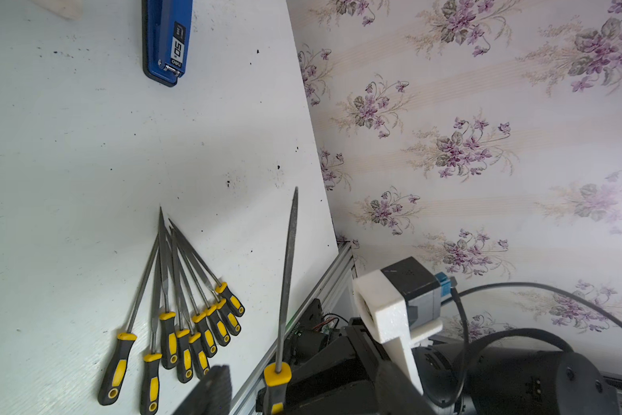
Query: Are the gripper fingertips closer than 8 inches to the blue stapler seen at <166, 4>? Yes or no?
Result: No.
